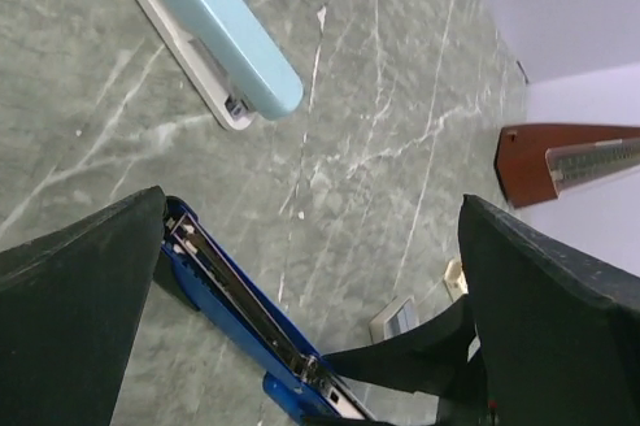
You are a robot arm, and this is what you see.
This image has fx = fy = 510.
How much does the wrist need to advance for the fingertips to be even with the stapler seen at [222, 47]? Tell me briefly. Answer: Roughly 0.120 metres.
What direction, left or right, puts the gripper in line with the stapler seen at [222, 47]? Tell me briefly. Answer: Left, that's it.
